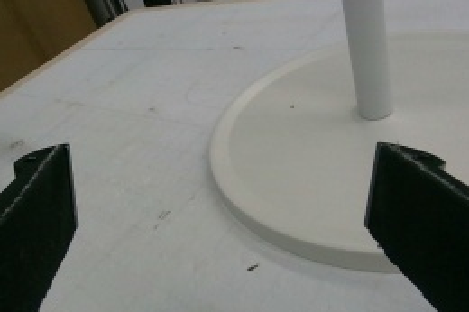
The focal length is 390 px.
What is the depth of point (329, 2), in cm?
41.2
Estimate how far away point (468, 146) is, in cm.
18.4
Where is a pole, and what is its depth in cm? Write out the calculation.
Location: (365, 24)
Edges: (346, 28), (385, 24)
Size in pixels = √((385 - 346)² + (28 - 24)²) = 39 px
Physical size ≈ 1.9 cm
Depth = focal length · physical size / size in pixels = 390 · 1.9 / 39 = 19.0 cm
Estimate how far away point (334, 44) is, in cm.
31.2
